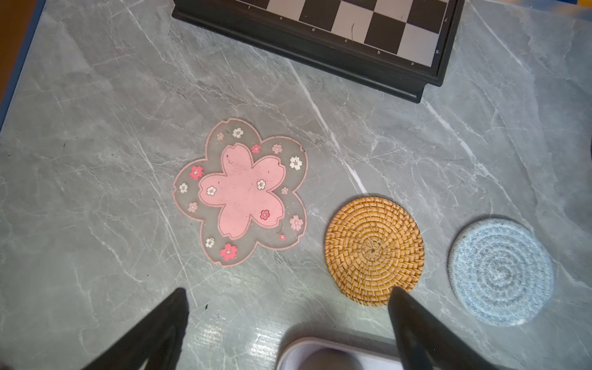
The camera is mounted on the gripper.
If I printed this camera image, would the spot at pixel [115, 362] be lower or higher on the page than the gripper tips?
lower

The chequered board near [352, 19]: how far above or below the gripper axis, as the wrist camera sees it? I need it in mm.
up 132

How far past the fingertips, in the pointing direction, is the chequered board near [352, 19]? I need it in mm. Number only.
202

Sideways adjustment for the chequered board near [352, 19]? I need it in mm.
right 65

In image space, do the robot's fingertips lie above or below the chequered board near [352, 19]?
below

